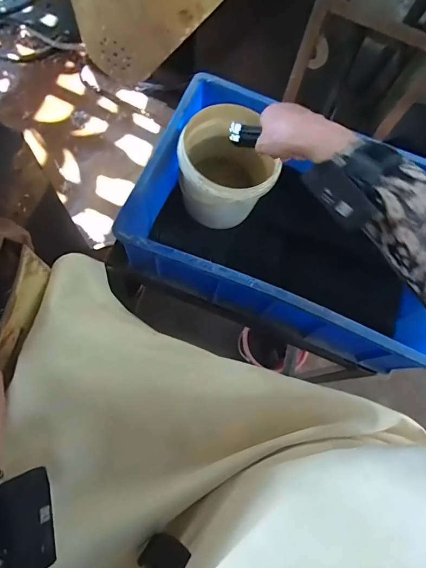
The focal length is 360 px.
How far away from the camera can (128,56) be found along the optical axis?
3.967ft

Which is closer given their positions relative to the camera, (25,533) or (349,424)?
(25,533)

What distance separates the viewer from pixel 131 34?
113.2cm

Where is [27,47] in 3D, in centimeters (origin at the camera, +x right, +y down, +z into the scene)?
(-79.9, -102.1, 153.8)

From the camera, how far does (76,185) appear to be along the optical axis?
1403mm

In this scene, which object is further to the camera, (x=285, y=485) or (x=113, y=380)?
(x=113, y=380)

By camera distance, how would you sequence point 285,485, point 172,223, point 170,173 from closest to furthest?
point 285,485 → point 170,173 → point 172,223

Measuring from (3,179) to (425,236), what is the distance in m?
0.68

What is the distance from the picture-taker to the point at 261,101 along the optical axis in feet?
2.07

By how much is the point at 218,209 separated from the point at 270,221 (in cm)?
16.7

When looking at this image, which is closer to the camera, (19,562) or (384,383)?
(19,562)

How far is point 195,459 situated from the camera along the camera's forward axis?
1.147 ft

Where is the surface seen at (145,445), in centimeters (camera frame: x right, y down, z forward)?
(-6.6, 15.7, 34.8)

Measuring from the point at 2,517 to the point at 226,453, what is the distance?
0.20m

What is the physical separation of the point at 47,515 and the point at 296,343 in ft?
1.55

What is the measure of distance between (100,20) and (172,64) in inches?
12.01

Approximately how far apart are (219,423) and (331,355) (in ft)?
1.12

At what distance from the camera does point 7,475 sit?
12.53 inches

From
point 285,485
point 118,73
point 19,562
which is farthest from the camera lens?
point 118,73

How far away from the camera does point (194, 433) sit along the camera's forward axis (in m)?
0.36

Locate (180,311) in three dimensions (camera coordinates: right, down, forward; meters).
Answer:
(-0.102, 0.085, 1.104)

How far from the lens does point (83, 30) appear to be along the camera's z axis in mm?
1197

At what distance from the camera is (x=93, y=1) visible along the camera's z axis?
1083 millimetres
